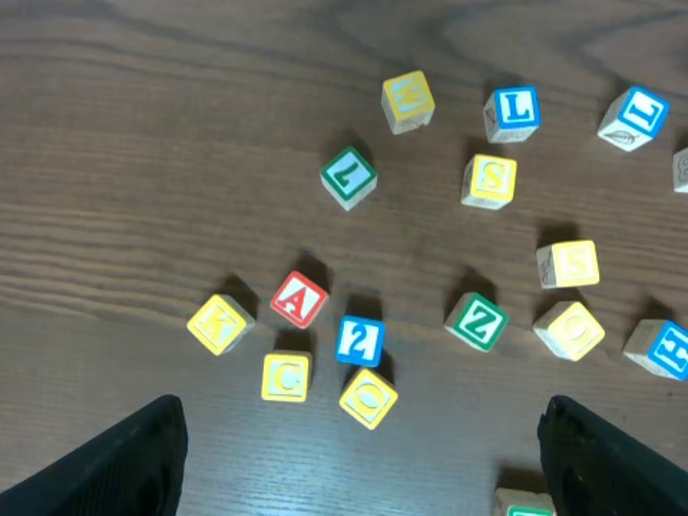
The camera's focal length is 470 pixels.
how far forward must the claw go to be level with the yellow-faced cube located at 370,394
Answer: 16.7 cm
Compute the lateral displacement of the yellow-faced cube located at 370,394 from the center of the fingertips.
Answer: 0.8 cm right
Is the closest approach of the TCP's axis to the green-edged cube located at 347,174 within 0.8 cm? (yes/no)
Answer: no
How far in front of the end effector tip, along its axis, is the green-edged cube located at 347,174?
Answer: 24.6 cm
